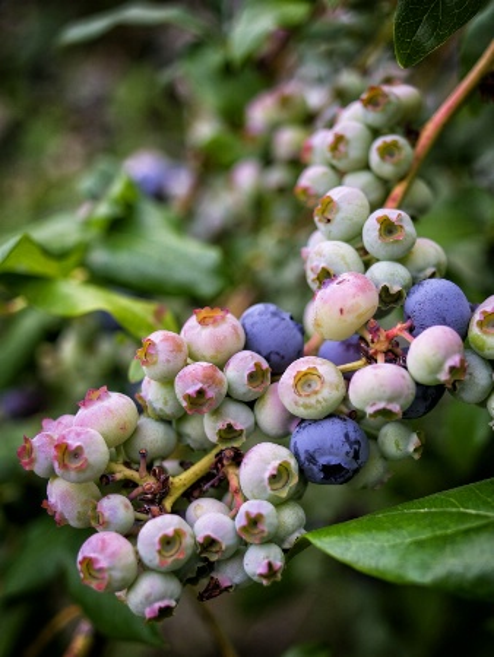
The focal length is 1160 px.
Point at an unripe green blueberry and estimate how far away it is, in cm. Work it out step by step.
Pixel: (344, 305)
Opposite edges: (320, 335), (367, 278)
Apparent size = √((367 - 320)² + (335 - 278)²) = 74 px
Real size ≈ 1.4 cm
Depth = focal length × real size / apparent size = 1160 × 1.4 / 74 = 21.9 cm
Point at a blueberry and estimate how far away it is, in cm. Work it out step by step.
Pixel: (329, 448)
Opposite edges: (290, 446), (367, 451)
Apparent size = √((367 - 290)² + (451 - 446)²) = 77 px
Real size ≈ 1.5 cm
Depth = focal length × real size / apparent size = 1160 × 1.5 / 77 = 22.6 cm
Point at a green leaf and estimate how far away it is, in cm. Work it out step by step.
Pixel: (95, 301)
Opposite edges: (16, 286), (174, 323)
Apparent size = √((174 - 16)² + (323 - 286)²) = 162 px
Real size ≈ 4.1 cm
Depth = focal length × real size / apparent size = 1160 × 4.1 / 162 = 29.4 cm
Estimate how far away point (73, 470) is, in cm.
21.1
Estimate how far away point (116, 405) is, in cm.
22.0
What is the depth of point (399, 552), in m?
0.207
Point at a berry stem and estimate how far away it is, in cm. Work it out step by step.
Pixel: (189, 478)
Opposite edges: (162, 507), (221, 446)
Apparent size = √((221 - 162)² + (507 - 446)²) = 85 px
Real size ≈ 1.6 cm
Depth = focal length × real size / apparent size = 1160 × 1.6 / 85 = 21.8 cm
